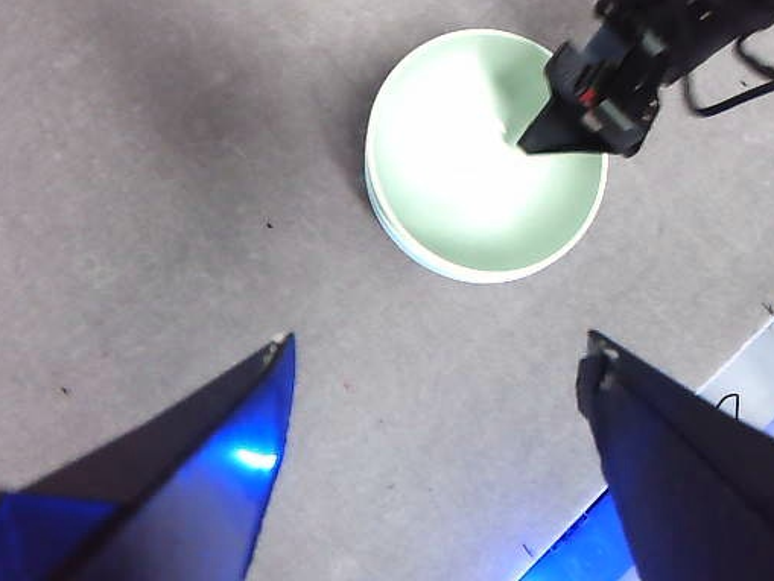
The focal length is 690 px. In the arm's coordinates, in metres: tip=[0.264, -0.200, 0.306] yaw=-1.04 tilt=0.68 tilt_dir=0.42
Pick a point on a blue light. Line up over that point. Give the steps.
Blue light: pixel (254, 460)
Going straight down, the gripper lands at: (399, 416)
Offset right in the picture ≈ -0.030 m
Offset up in the picture ≈ -0.018 m
Picture right, in the arm's axes = (cos(yaw), sin(yaw)) = (cos(-1.04), sin(-1.04)) = (0.506, -0.862)
Picture up, in the arm's axes = (-sin(yaw), cos(yaw)) = (0.862, 0.506)
Move = offset right × picture right + offset up × picture up = -0.030 × (0.506, -0.862) + (-0.018) × (0.862, 0.506) = (-0.031, 0.017) m
Goal = tip + move = (0.264, -0.200) + (-0.031, 0.017) = (0.233, -0.183) m
Length of the move = √((-0.031)² + 0.017²) = 0.035 m
Lined up to begin with (within 0.02 m)? 0.035 ≥ 0.02, so no
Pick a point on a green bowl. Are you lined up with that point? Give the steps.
Green bowl: pixel (478, 209)
Going straight down, the gripper lands at: (399, 416)
Offset right in the picture ≈ 0.048 m
Offset up in the picture ≈ 0.125 m
Picture right, in the arm's axes = (cos(yaw), sin(yaw)) = (cos(-1.04), sin(-1.04)) = (0.506, -0.862)
Picture up, in the arm's axes = (-sin(yaw), cos(yaw)) = (0.862, 0.506)
Move = offset right × picture right + offset up × picture up = 0.048 × (0.506, -0.862) + 0.125 × (0.862, 0.506) = (0.132, 0.022) m
Goal = tip + move = (0.264, -0.200) + (0.132, 0.022) = (0.396, -0.178) m
Length of the move = √(0.132² + 0.022²) = 0.134 m
Lined up (within 0.02 m)? 0.134 ≥ 0.02, so no
